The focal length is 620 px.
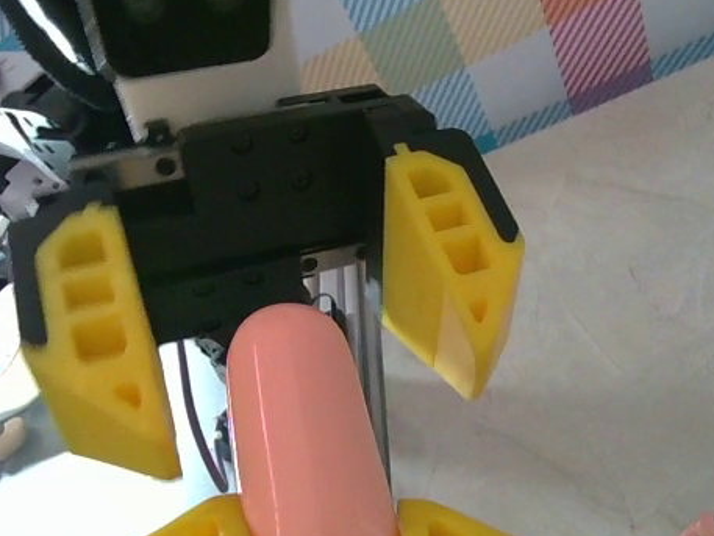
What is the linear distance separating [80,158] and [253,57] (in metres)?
0.058

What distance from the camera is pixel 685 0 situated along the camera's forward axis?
0.645 m

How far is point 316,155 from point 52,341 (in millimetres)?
89

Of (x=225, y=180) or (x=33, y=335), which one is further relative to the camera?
(x=225, y=180)

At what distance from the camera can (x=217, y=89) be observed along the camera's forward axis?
17.4cm

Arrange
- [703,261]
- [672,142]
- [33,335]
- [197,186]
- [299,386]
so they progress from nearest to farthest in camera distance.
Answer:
[299,386]
[33,335]
[197,186]
[703,261]
[672,142]

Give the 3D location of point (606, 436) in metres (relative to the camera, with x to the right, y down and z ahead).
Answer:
(0.163, 0.111, 0.404)

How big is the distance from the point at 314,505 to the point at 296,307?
3.6 cm

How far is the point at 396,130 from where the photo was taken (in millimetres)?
169

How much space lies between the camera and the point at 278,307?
0.103m

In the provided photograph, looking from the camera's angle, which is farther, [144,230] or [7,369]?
[7,369]

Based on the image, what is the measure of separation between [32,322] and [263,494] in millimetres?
75

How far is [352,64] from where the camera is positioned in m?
0.666

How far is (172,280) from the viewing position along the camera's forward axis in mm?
182

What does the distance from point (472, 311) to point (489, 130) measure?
0.623 metres

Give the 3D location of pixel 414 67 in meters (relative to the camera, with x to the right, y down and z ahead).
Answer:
(0.060, -0.212, 0.672)

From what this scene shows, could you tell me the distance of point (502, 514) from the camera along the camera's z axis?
0.398 metres

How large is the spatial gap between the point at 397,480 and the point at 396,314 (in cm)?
32.0

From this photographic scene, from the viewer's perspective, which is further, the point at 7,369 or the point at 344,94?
the point at 7,369

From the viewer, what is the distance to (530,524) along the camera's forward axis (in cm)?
38.6

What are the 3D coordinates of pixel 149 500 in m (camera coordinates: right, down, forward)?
(-0.194, 0.218, 0.550)

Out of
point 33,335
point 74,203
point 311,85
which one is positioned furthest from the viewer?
point 311,85

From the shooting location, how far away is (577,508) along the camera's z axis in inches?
14.98
